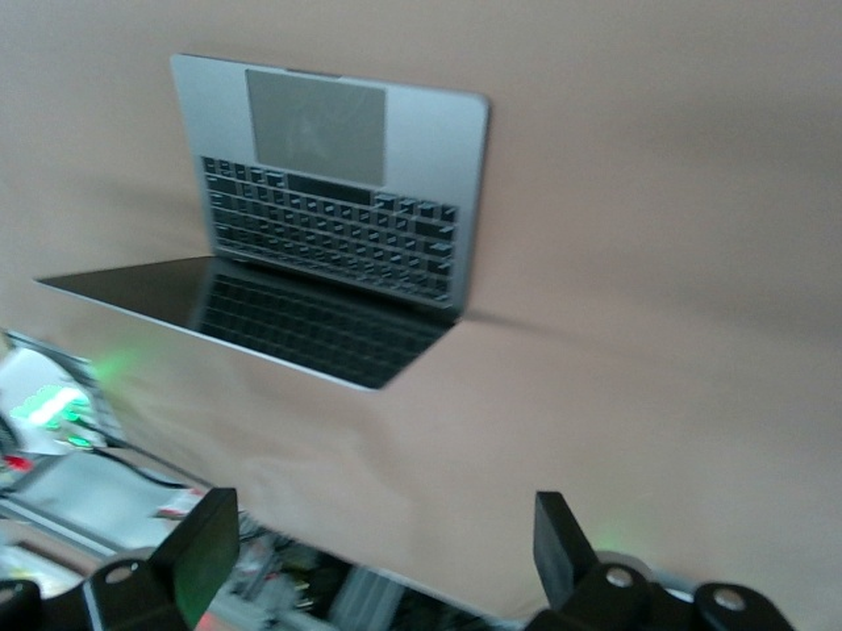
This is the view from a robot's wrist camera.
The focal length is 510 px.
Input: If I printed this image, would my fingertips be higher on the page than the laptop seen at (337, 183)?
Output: No.
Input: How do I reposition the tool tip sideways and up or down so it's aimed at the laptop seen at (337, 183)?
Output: Left 6.6 centimeters, then up 14.7 centimeters.
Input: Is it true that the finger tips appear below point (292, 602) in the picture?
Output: No.
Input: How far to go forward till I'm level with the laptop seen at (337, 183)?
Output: Approximately 32.7 centimeters.
